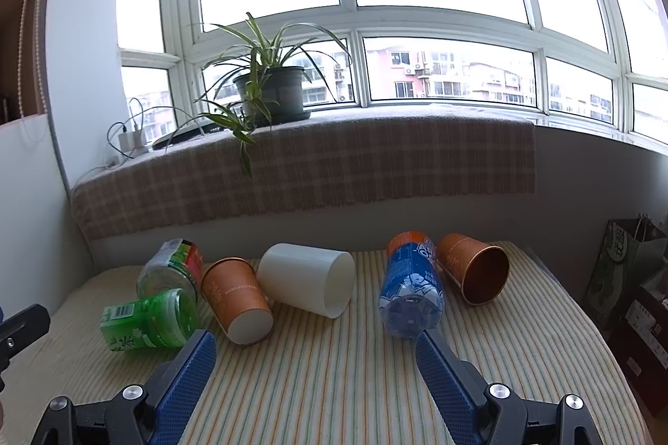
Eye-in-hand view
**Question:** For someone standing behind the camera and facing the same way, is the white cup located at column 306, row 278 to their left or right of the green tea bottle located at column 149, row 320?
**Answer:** right

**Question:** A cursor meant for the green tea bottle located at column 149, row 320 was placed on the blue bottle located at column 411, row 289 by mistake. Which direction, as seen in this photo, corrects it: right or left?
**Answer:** left

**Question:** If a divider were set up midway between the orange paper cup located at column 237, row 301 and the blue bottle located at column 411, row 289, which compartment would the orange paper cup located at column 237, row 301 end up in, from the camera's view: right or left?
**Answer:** left

